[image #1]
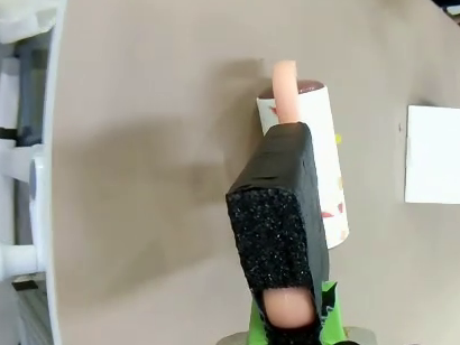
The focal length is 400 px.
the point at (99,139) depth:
191 mm
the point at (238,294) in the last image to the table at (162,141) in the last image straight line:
112 mm
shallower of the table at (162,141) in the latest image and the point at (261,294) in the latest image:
the point at (261,294) in the latest image
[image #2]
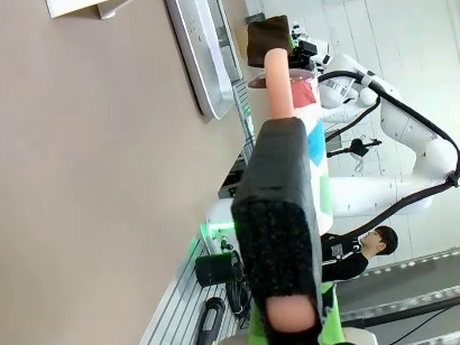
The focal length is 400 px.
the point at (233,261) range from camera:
1003 mm
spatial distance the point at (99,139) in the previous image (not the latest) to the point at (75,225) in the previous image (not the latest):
43 mm
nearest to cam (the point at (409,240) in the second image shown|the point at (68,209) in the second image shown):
the point at (68,209) in the second image shown
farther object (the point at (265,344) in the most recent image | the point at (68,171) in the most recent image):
the point at (68,171) in the most recent image
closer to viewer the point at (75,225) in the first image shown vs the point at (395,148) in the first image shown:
the point at (75,225) in the first image shown
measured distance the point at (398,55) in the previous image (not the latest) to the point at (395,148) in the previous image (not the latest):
97 mm
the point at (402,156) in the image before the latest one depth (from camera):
390 mm
